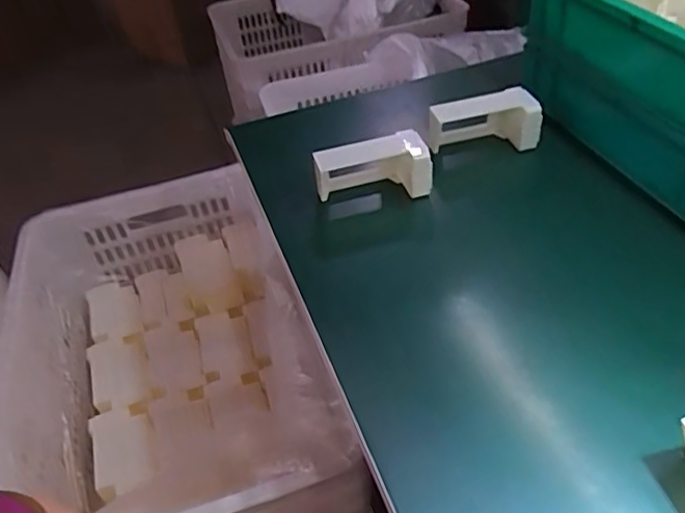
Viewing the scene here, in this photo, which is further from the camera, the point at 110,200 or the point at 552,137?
the point at 110,200

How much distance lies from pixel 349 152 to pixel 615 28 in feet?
0.89

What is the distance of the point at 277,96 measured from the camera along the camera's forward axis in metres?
1.08

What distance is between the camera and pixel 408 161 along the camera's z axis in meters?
0.59

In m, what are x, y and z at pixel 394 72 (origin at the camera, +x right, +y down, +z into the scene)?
(0.092, -0.322, 1.045)

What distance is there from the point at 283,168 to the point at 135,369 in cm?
36.7

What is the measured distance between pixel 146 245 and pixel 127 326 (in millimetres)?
133

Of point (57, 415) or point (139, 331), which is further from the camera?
point (139, 331)

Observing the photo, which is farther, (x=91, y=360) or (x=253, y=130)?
(x=91, y=360)

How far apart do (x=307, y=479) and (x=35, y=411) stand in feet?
1.31

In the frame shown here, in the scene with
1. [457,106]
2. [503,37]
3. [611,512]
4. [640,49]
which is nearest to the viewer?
[611,512]

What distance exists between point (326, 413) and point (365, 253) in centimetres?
16.4

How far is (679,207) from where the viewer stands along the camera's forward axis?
0.53 m

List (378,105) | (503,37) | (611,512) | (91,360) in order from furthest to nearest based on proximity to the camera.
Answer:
1. (503,37)
2. (91,360)
3. (378,105)
4. (611,512)

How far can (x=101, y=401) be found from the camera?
2.595 feet

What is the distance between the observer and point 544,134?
65.2 centimetres

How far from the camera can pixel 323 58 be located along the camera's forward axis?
1.18 m

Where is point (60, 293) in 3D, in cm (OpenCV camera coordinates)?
(-42.0, 5.5, 89.1)

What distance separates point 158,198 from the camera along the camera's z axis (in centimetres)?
88.8

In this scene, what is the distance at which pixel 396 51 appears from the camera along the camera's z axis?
1.01 metres

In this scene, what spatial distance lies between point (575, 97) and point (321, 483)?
1.546 ft

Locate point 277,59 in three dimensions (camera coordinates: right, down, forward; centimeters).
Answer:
(-12.2, -36.9, 112.1)

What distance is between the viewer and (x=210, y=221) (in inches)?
37.77
